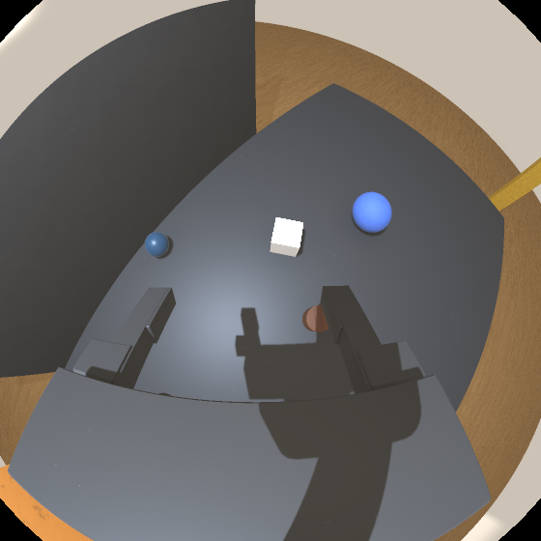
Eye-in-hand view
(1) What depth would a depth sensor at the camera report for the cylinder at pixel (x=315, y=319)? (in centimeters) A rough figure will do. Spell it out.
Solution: twenty-eight centimetres
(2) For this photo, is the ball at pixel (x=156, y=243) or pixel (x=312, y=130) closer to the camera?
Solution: the ball at pixel (x=156, y=243)
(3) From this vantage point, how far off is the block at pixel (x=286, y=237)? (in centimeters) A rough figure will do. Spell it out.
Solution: thirty centimetres
